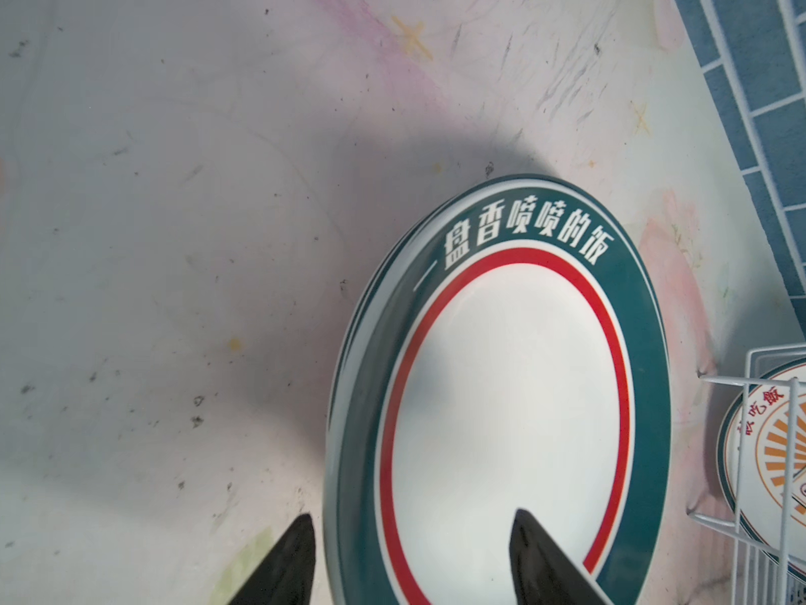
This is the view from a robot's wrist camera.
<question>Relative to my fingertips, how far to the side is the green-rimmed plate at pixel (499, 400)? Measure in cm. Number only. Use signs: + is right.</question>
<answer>+4.3</answer>
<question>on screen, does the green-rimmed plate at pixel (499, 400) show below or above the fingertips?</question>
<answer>above</answer>
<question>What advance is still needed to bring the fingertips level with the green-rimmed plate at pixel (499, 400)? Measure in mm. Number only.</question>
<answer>66</answer>
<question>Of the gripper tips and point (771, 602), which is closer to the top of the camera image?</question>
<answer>the gripper tips</answer>
